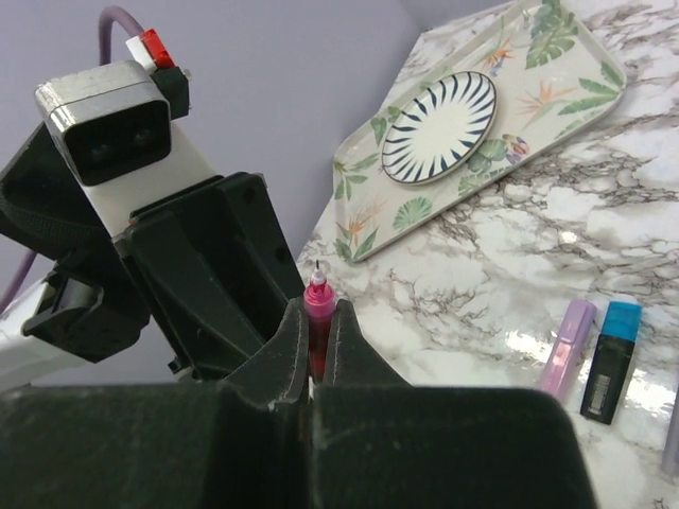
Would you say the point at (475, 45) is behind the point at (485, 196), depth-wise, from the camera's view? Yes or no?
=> yes
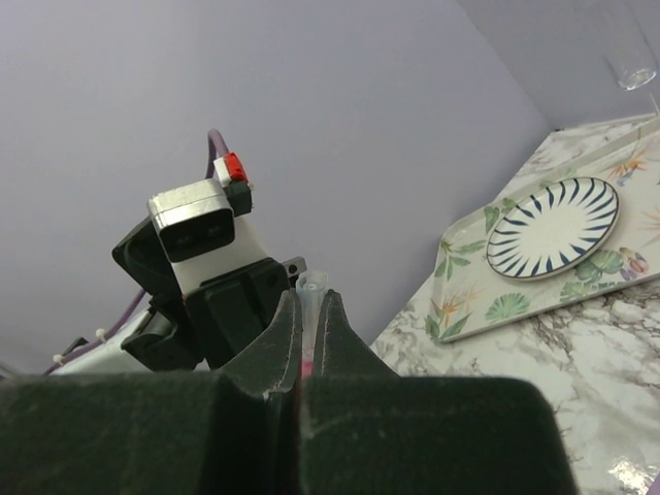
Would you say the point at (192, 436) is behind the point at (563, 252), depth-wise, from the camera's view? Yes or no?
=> no
